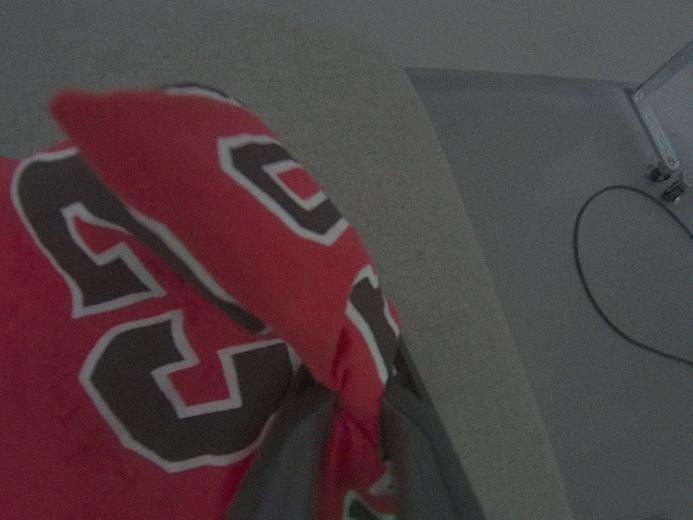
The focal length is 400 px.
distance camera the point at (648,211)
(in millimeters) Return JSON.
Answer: {"answer_mm": 700}
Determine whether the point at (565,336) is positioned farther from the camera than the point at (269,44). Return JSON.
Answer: {"answer": true}
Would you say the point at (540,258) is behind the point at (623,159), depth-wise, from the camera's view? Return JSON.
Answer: {"answer": false}
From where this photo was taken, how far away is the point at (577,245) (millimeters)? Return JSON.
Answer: {"answer_mm": 646}
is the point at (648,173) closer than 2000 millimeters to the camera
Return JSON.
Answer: {"answer": true}
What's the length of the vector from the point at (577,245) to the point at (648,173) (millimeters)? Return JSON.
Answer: {"answer_mm": 264}
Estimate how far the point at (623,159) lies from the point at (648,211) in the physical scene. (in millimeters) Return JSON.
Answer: {"answer_mm": 118}
